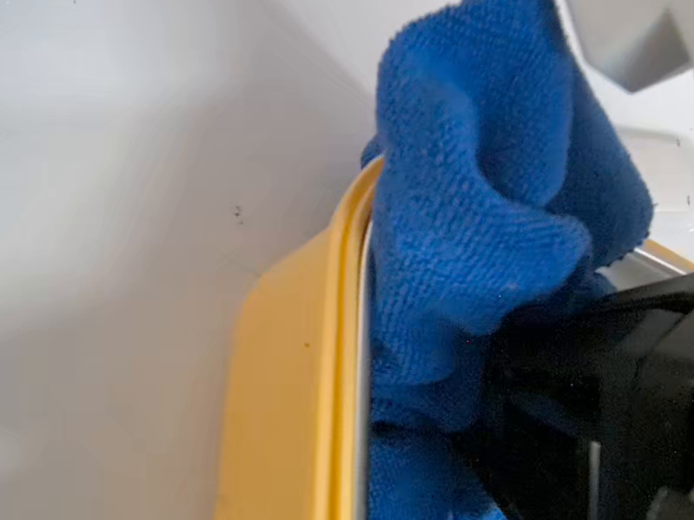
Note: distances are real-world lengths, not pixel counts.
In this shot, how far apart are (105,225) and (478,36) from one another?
0.10 metres

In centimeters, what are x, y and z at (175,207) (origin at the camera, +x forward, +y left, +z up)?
(16.0, 4.7, 1.3)

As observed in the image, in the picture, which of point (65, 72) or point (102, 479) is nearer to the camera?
point (102, 479)

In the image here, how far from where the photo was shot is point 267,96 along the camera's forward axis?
0.627ft

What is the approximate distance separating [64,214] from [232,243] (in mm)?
44

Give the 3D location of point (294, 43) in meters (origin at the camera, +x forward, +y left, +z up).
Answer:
(0.205, 0.018, 0.066)

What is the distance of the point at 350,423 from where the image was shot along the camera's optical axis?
3.43 inches

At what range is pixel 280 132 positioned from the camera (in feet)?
0.62

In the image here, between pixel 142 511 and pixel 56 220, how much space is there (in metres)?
0.07

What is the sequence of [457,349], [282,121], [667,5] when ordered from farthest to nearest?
[282,121], [457,349], [667,5]

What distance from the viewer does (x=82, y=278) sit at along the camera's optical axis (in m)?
0.14

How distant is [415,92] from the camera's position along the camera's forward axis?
0.325ft

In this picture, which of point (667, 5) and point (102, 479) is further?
point (102, 479)

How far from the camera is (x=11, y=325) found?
0.13m

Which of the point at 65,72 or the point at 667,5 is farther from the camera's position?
the point at 65,72

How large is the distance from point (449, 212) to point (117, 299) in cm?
8.8

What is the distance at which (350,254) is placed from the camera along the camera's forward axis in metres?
0.10

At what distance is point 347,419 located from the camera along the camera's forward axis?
8.8cm

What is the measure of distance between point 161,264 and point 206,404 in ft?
0.12

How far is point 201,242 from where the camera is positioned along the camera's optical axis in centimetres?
16.2

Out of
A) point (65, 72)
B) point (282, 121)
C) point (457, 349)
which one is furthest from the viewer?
point (282, 121)

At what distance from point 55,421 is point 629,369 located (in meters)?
0.12

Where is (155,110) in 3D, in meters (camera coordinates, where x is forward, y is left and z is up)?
(0.165, 0.053, 0.038)
